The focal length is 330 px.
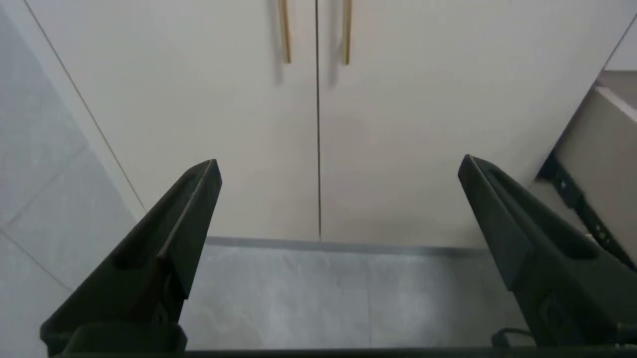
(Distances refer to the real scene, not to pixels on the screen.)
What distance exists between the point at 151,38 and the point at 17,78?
206 millimetres

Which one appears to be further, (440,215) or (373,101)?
(440,215)

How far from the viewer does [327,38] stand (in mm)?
433

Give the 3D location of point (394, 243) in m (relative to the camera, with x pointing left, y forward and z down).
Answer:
(-0.178, 0.737, 0.135)

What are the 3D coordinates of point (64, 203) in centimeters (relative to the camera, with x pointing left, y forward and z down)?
(42.6, 54.8, 3.4)

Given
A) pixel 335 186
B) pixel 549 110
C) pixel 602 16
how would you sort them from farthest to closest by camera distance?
pixel 335 186, pixel 549 110, pixel 602 16

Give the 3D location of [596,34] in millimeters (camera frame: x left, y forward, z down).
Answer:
(-355, 404, -188)

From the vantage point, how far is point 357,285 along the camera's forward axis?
779 millimetres

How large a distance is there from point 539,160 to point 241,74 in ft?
1.672

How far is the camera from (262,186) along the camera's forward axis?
63.7 centimetres

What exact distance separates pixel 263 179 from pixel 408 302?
0.442 meters

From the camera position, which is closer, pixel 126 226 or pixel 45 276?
pixel 45 276

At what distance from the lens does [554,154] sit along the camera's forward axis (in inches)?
21.70

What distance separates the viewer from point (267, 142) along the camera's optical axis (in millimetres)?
562

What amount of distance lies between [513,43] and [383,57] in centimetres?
16.7

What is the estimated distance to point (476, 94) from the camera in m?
0.473

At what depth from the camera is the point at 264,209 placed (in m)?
0.683

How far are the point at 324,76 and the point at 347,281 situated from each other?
0.509 meters

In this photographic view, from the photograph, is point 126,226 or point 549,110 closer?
point 549,110

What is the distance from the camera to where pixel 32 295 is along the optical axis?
0.500 metres

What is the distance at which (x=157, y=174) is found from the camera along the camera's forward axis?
24.86 inches

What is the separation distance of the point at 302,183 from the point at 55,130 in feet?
1.371

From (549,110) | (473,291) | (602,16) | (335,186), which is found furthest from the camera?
(473,291)
